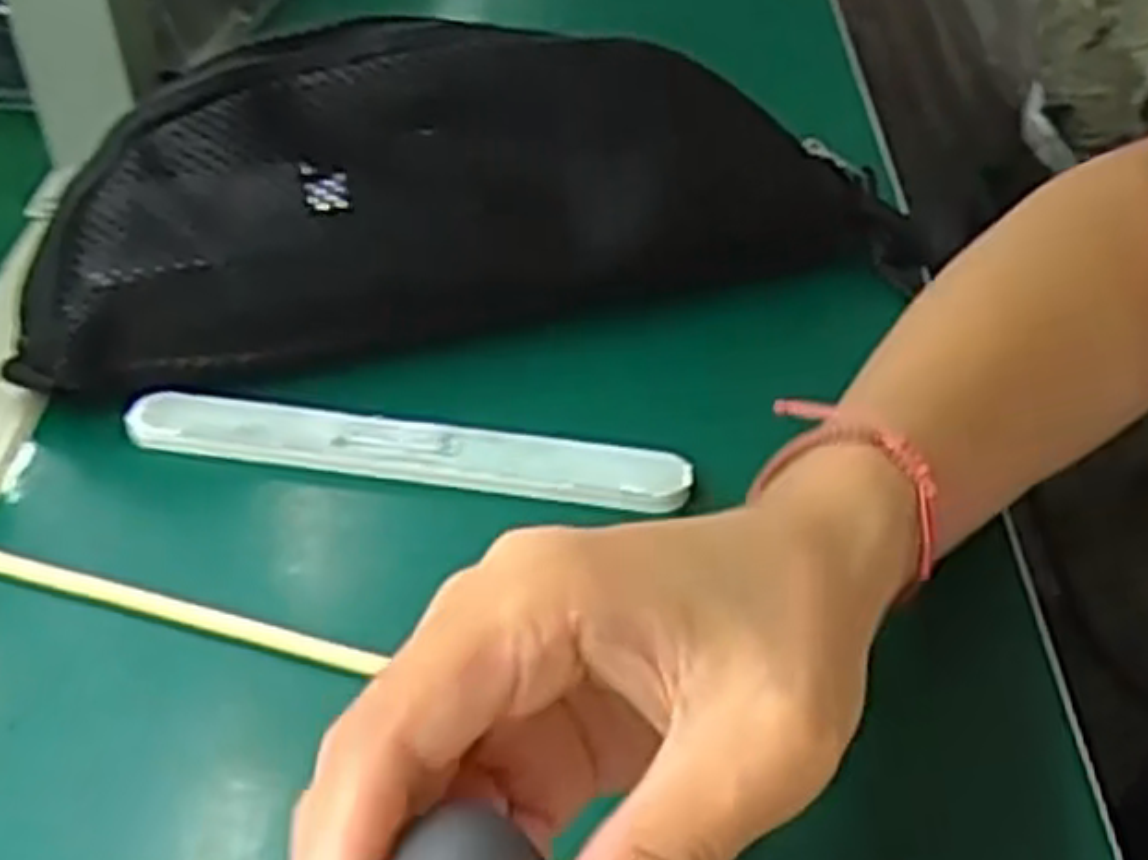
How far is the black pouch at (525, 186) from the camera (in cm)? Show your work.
Edge pixels: (4, 377), (920, 226)
True size ≈ 31.9 cm
Size in pixels = √((920 - 4)² + (377 - 226)²) = 928 px
Focal length ≈ 1310 px
Depth = focal length × true size / size in pixels = 1310 × 31.9 / 928 = 45.0 cm
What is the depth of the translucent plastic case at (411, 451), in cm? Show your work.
Edge pixels: (124, 412), (694, 489)
True size ≈ 17.6 cm
Size in pixels = √((694 - 124)² + (489 - 412)²) = 575 px
Depth = focal length × true size / size in pixels = 1310 × 17.6 / 575 = 40.1 cm
